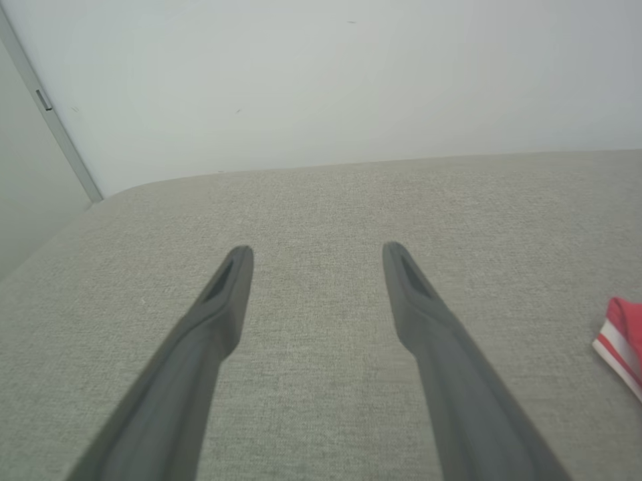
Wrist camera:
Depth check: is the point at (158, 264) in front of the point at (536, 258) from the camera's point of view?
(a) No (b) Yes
(a)
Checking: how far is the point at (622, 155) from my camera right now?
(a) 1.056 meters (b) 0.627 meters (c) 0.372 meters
(c)
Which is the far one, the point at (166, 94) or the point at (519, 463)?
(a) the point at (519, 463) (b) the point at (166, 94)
(b)
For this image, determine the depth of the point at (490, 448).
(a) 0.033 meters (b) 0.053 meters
(b)
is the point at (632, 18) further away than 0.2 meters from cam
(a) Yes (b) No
(a)
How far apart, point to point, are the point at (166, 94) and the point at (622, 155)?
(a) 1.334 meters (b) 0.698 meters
(b)
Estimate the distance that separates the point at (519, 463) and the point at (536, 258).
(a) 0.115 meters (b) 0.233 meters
(b)
